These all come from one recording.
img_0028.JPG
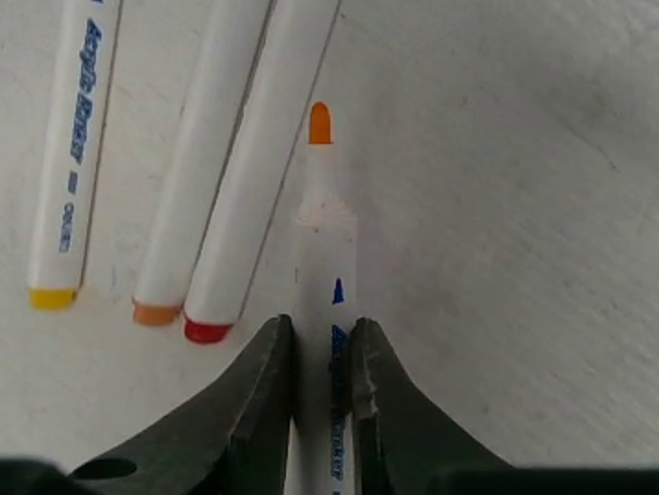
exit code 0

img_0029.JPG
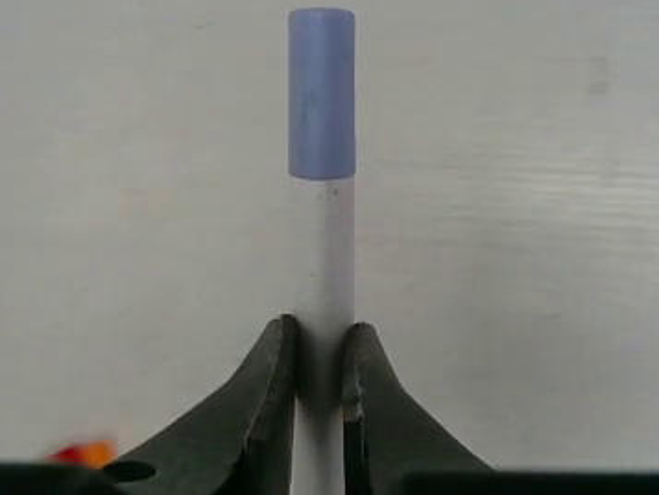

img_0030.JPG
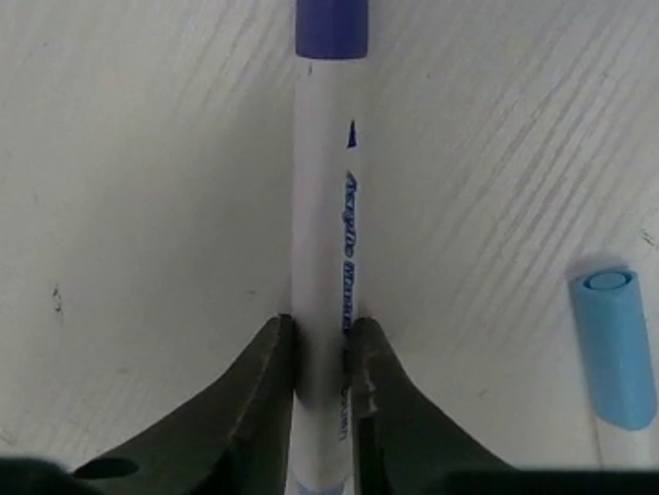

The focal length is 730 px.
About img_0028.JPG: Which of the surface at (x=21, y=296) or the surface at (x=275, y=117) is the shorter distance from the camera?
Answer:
the surface at (x=275, y=117)
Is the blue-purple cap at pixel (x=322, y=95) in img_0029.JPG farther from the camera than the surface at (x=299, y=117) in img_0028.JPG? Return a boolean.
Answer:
false
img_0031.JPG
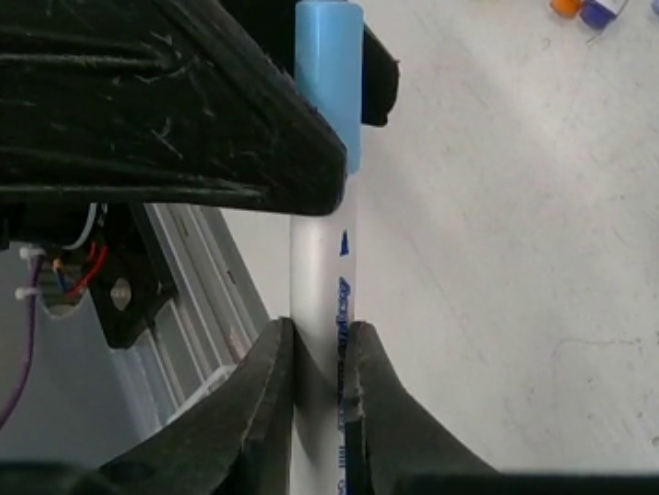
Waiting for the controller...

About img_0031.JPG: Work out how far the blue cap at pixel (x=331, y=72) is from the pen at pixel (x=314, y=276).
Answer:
1.5 in
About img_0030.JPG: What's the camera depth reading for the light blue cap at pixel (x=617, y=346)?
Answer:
5.5 in
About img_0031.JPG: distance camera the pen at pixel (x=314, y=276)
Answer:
5.6 in
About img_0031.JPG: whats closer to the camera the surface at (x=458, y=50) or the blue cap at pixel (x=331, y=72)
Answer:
the blue cap at pixel (x=331, y=72)
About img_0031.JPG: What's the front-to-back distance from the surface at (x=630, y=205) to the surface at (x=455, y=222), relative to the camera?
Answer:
2.0 in
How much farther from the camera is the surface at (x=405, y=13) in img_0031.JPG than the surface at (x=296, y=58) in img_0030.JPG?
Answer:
7.9 in
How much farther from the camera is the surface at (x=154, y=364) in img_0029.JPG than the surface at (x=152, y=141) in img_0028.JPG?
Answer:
5.7 in
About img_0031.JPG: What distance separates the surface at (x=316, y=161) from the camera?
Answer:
4.7 in
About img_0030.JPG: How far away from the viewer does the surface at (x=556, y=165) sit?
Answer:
5.4 in
